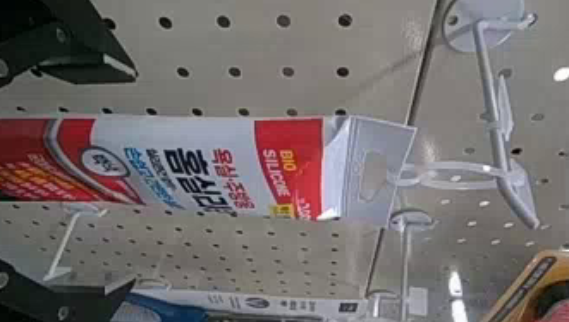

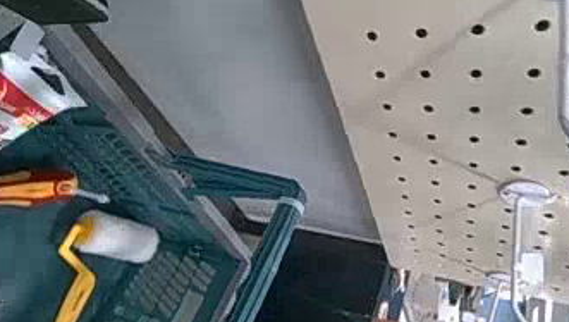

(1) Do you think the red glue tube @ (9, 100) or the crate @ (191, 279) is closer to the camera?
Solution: The red glue tube
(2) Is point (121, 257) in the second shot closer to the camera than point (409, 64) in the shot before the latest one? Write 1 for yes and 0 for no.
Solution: 0
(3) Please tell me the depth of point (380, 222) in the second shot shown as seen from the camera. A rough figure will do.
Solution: 408mm
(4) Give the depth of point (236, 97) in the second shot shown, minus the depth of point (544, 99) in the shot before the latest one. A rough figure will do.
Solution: 182mm
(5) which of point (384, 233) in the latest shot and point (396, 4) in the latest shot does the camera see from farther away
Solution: Point (384, 233) in the latest shot
